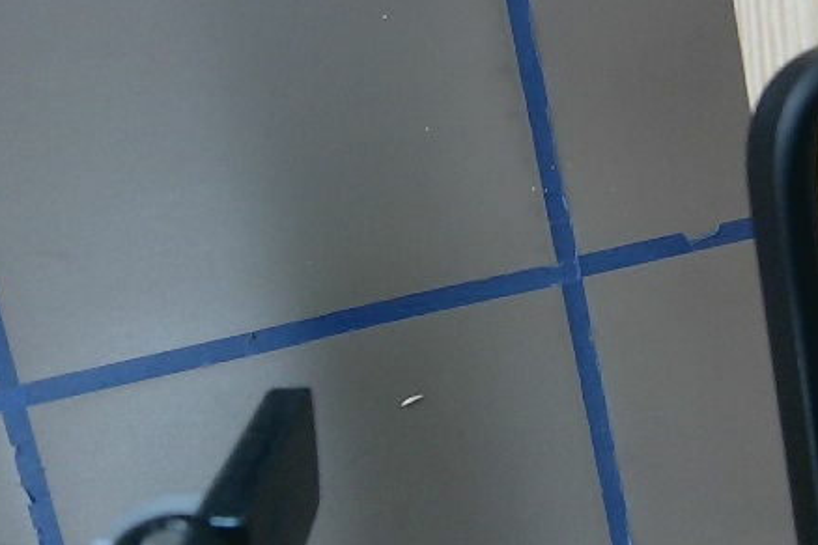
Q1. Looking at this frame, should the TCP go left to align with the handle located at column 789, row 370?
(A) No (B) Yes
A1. A

